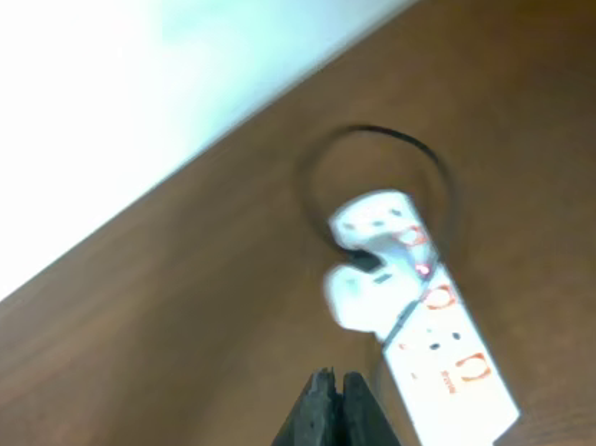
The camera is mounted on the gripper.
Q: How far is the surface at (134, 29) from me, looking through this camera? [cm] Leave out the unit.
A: 42.2
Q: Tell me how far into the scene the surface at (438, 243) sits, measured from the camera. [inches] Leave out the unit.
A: 14.7
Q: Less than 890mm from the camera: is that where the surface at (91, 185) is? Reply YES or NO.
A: YES
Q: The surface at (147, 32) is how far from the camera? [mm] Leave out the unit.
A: 428
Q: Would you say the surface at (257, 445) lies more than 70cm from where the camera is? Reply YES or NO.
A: NO
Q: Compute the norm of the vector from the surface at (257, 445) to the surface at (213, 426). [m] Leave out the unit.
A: 0.052
